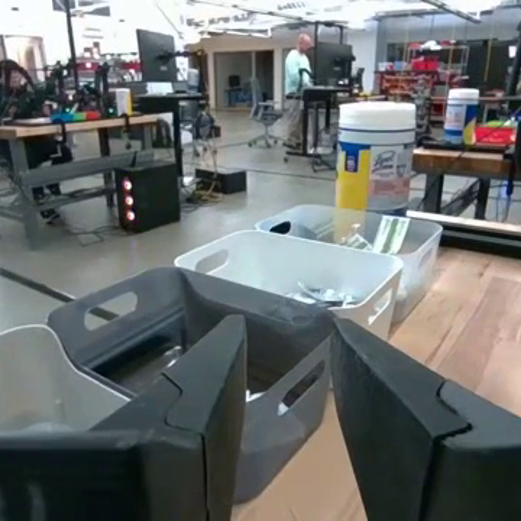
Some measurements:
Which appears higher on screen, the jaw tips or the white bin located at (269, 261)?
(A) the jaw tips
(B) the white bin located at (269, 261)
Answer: (B)
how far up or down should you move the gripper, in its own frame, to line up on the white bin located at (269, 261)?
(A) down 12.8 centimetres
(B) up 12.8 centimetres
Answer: (A)
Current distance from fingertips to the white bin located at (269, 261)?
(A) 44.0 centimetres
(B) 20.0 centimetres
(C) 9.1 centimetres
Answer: (A)
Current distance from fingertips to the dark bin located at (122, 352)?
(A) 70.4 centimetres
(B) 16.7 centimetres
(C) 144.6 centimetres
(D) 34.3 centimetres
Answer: (D)
